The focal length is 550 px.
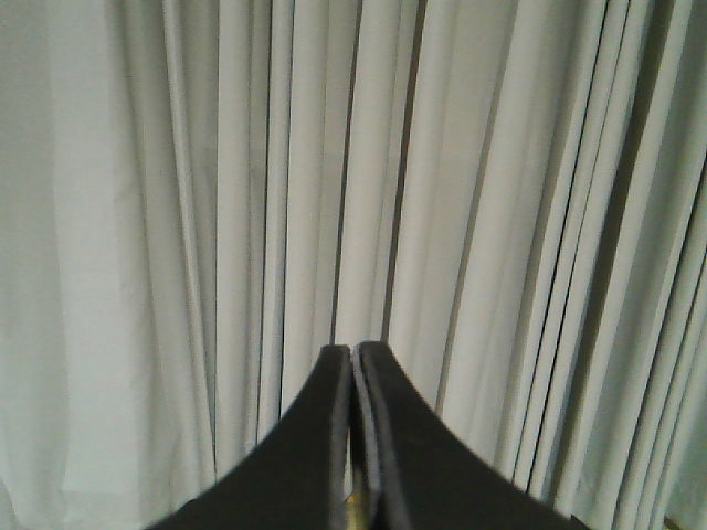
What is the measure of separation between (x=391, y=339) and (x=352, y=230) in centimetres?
24.6

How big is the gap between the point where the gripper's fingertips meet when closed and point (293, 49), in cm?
92.1

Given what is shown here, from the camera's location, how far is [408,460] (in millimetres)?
73

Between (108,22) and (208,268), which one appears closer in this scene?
(108,22)

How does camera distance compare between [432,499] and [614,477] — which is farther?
[614,477]

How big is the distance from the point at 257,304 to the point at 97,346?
1.002ft

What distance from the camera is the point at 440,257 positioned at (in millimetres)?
1107

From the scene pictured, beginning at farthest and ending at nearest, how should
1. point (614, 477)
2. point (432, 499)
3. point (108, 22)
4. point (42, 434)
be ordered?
point (614, 477), point (42, 434), point (108, 22), point (432, 499)

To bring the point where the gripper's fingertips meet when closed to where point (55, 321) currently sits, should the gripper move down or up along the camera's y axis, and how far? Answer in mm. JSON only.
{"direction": "down", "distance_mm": 105}

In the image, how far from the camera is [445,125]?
1.030m

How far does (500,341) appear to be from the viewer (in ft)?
3.815

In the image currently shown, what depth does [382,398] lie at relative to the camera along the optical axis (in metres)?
0.091

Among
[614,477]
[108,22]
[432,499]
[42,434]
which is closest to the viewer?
[432,499]

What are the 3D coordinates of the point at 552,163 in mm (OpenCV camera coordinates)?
(369, -157, 1031)

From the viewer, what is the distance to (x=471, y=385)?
1.176 meters

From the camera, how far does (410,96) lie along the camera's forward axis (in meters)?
1.039

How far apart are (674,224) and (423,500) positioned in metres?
1.143

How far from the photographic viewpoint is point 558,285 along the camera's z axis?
3.532 ft

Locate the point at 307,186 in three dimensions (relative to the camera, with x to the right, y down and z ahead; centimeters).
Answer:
(-9.0, -11.5, 101.4)

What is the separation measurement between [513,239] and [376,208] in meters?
0.283

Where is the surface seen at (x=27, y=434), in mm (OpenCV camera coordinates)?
(-602, 342, 1005)

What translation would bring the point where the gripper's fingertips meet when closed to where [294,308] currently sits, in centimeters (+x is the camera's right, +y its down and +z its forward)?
(-12.3, 9.2, 97.2)

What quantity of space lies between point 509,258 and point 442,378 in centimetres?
29.9

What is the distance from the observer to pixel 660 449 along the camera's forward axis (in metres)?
1.190

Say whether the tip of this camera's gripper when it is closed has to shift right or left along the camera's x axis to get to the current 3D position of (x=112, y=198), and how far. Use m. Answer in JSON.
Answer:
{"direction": "left", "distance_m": 0.418}

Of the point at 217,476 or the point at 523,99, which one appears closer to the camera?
the point at 523,99

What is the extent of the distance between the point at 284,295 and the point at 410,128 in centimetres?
41.2
